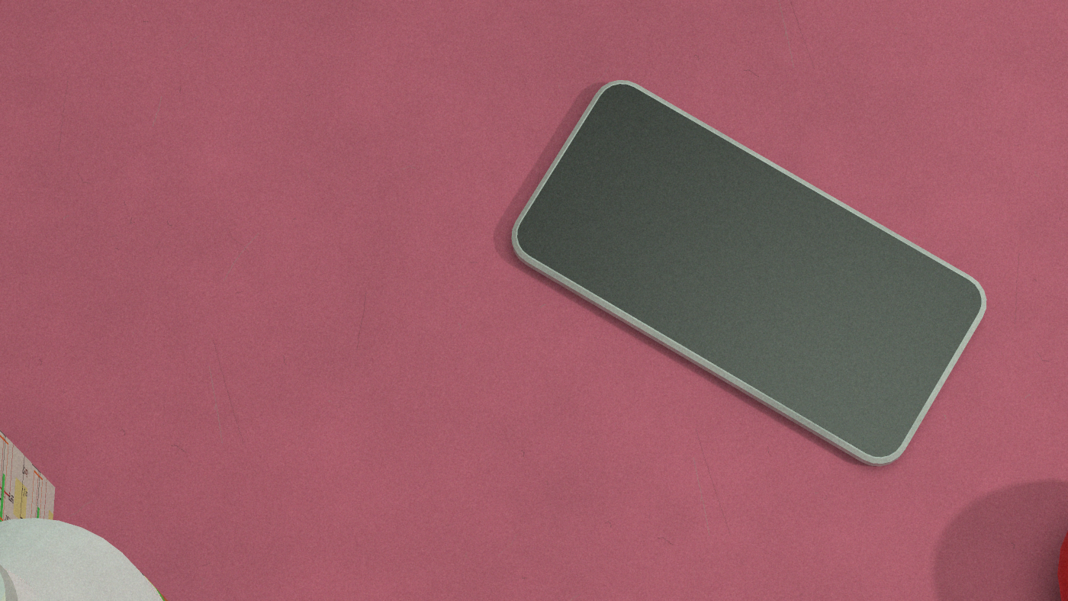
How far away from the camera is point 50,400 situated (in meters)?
1.009

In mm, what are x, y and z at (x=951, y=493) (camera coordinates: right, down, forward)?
(142, 65, 1000)

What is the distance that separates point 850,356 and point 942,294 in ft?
0.127

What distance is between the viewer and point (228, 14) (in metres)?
1.041

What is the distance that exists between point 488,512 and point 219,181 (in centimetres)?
15.0

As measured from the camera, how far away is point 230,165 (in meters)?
1.028

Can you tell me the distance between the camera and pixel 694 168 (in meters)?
1.018

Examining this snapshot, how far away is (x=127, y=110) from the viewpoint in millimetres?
1033

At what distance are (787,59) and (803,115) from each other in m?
0.021

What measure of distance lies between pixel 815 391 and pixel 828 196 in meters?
0.069

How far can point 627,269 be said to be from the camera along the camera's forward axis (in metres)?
1.010

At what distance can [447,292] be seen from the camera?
1017 millimetres

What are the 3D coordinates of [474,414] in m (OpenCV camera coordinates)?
(-0.020, 0.039, 1.007)

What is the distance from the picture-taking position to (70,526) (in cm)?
80.9

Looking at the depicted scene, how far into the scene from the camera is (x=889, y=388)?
3.282 feet

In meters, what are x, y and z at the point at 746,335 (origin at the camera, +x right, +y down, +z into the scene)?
(0.072, 0.012, 1.005)

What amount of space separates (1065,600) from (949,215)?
0.475 ft

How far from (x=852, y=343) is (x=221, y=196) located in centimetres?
22.4
